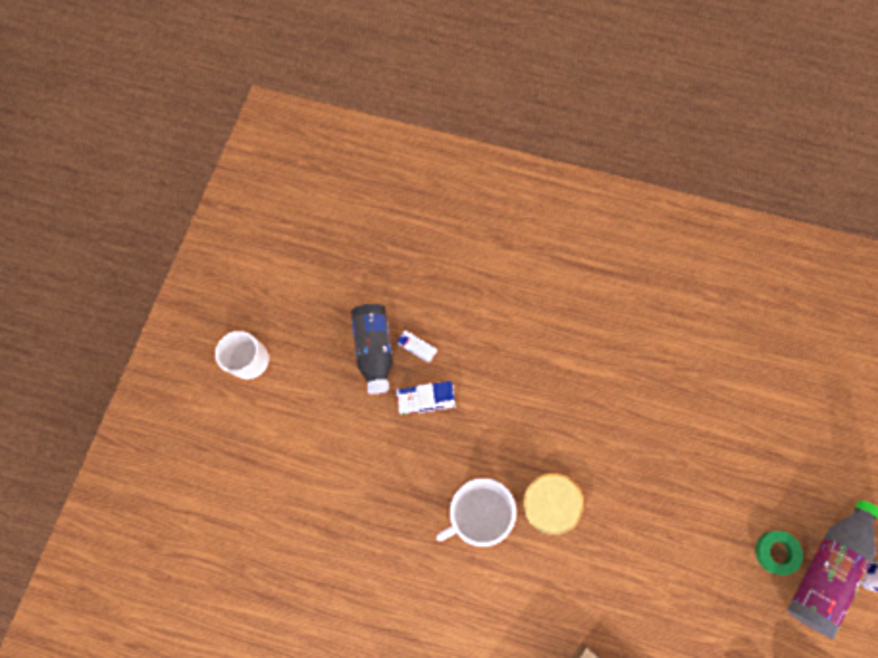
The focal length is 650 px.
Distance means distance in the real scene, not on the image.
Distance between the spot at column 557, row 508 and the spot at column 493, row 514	9.5cm
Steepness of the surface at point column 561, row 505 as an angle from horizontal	0°
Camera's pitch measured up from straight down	17°
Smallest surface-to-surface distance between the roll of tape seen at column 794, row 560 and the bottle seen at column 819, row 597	1.0cm
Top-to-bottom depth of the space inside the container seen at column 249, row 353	4.5cm
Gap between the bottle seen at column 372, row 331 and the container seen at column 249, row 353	13.8cm
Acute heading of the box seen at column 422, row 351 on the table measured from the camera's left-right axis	32°
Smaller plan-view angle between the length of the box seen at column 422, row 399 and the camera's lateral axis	8°
